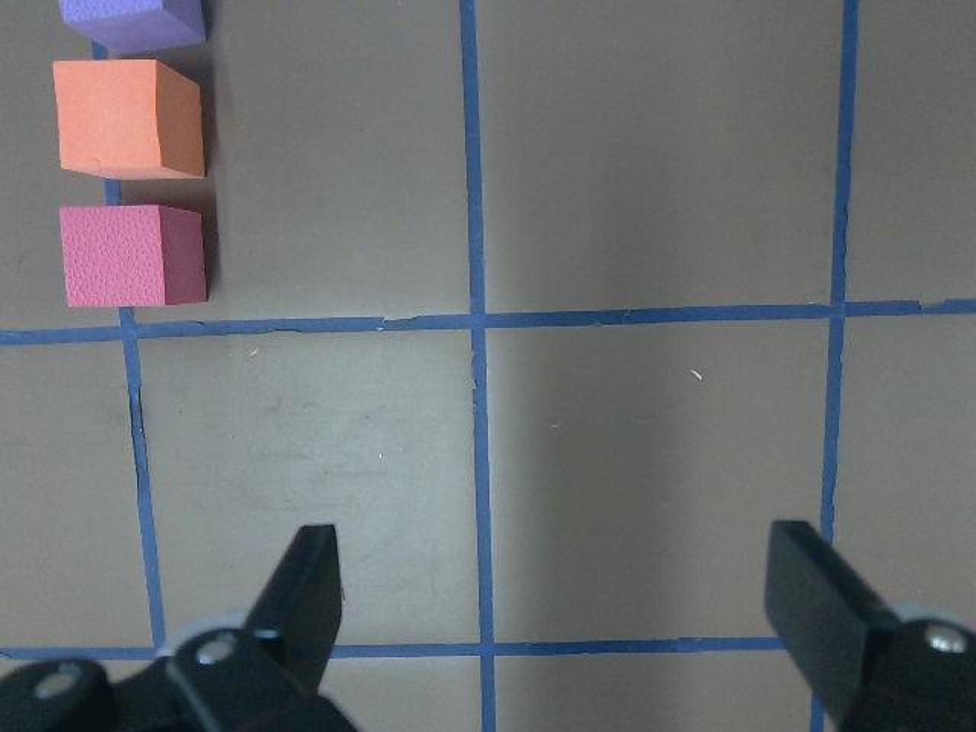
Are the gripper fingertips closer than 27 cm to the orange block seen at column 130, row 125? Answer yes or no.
No.
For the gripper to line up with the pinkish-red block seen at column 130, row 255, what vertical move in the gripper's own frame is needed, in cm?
Move 4.7 cm up.
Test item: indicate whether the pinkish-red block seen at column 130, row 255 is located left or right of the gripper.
Pretty sure it's left.
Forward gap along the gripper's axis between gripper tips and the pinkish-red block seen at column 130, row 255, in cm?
27.2 cm forward.
